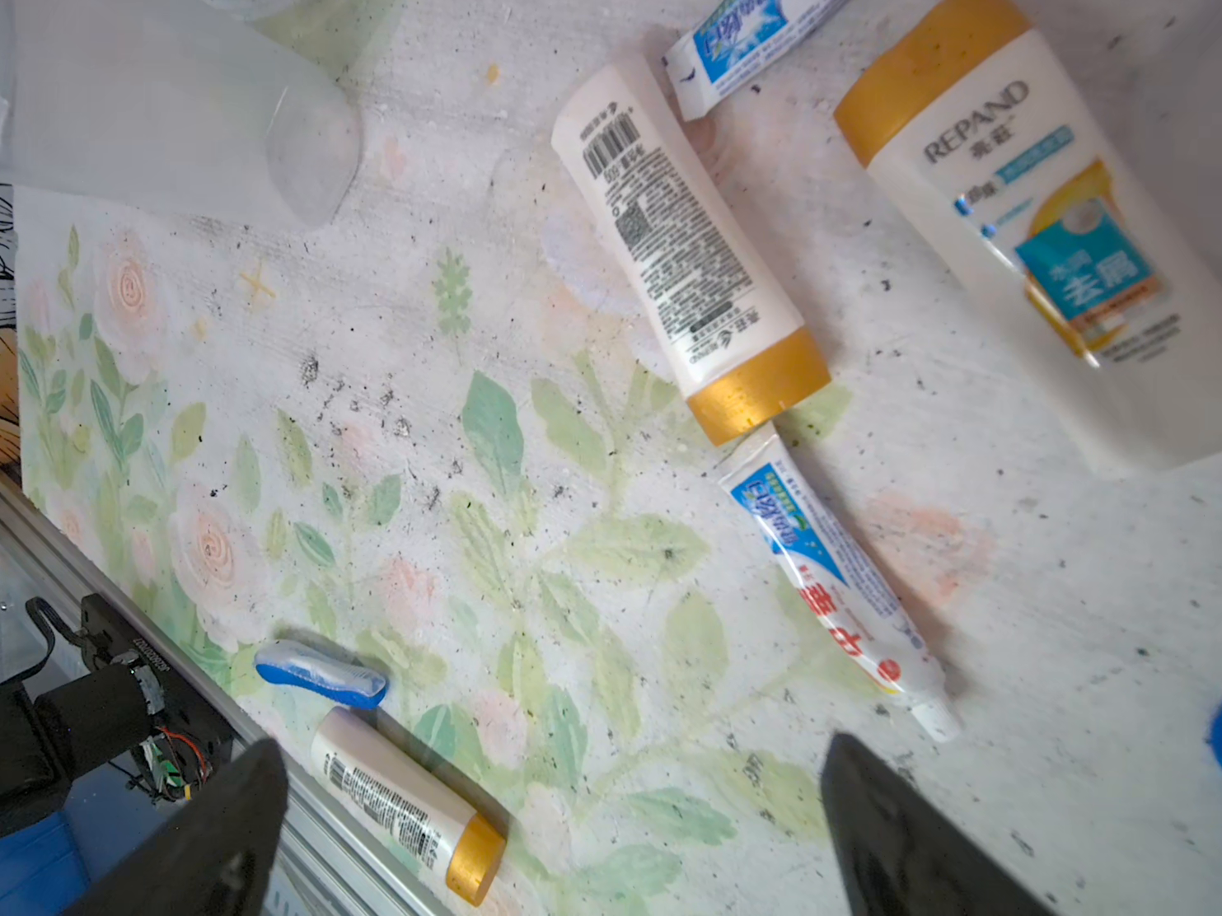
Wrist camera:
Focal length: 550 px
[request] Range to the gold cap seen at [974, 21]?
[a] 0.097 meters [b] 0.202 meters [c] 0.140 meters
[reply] [c]
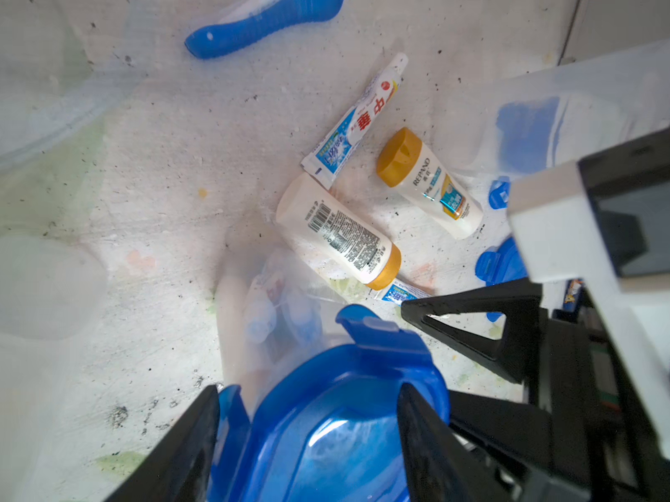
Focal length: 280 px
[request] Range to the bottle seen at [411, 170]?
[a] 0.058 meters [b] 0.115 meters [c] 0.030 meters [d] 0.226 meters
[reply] [d]
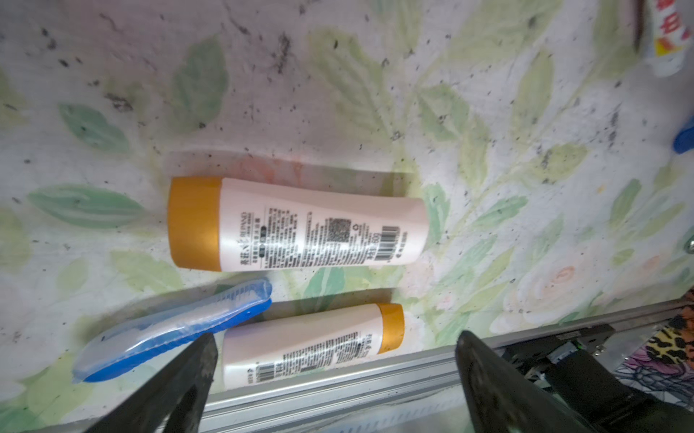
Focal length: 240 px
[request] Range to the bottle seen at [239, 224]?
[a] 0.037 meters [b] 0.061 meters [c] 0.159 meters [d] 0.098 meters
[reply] [d]
